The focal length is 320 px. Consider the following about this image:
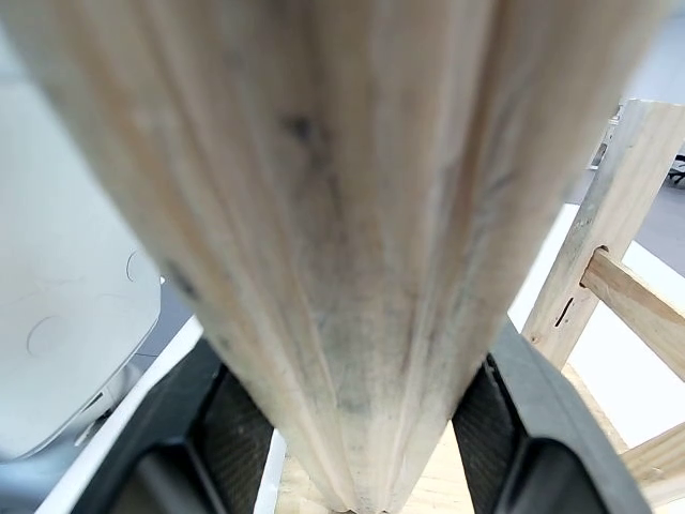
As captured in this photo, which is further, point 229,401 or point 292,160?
point 229,401

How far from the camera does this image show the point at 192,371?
2.54 inches

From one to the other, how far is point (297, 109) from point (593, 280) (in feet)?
0.686

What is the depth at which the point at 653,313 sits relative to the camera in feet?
0.497

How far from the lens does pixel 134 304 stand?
23.2 cm

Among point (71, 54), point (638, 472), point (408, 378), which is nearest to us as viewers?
point (71, 54)

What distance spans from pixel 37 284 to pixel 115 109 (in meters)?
0.192

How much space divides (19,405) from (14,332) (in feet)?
0.136

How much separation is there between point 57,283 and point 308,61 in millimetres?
215

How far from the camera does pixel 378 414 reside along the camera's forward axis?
6.6 cm

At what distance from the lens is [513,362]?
0.064 metres

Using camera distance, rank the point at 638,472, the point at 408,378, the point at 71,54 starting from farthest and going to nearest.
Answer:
the point at 638,472 → the point at 408,378 → the point at 71,54

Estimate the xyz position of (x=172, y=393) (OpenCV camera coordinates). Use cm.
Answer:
(-3.3, 2.2, 6.1)

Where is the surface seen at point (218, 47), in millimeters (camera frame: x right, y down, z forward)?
(-14, -24, 34)

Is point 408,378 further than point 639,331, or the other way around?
point 639,331

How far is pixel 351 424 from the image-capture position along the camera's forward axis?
0.067m

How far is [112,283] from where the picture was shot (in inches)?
8.37

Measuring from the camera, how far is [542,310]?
0.705ft

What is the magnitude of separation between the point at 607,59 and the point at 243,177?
1.74 inches

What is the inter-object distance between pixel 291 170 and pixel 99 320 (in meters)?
0.229

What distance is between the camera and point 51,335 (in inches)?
7.07

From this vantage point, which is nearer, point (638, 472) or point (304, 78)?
point (304, 78)

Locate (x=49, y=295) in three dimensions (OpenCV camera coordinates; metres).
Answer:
(-0.164, 0.012, 0.176)
